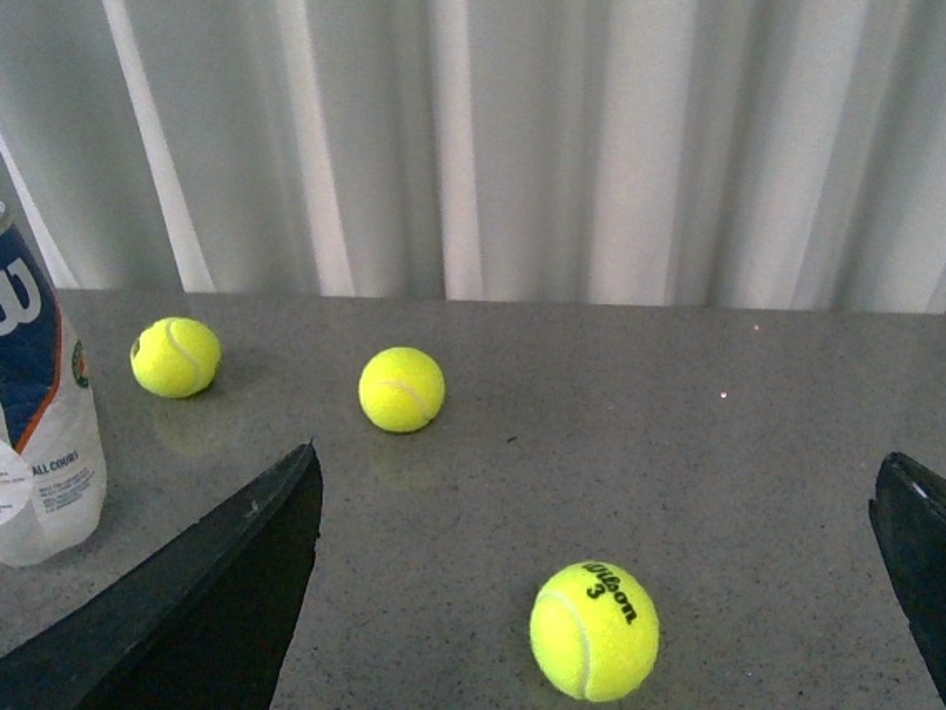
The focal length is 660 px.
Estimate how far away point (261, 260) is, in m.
0.748
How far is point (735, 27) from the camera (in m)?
0.614
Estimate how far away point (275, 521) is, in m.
0.084
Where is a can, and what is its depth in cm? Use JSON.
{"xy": [54, 469], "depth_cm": 35.8}
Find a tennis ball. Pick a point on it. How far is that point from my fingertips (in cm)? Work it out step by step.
Where the fingertips would meet: at (584, 467), depth: about 10.0 cm
Tennis ball: at (175, 356), depth: about 54.1 cm
Forward = object depth - fingertip depth = 54.1 - 10.0 = 44.1 cm
Right of the fingertips: about -30.2 cm
Down from the fingertips: about 0.8 cm
Total distance = sqrt(forward^2 + right^2 + down^2) = sqrt(44.1^2 + (-30.2)^2 + 0.8^2) = 53.5 cm
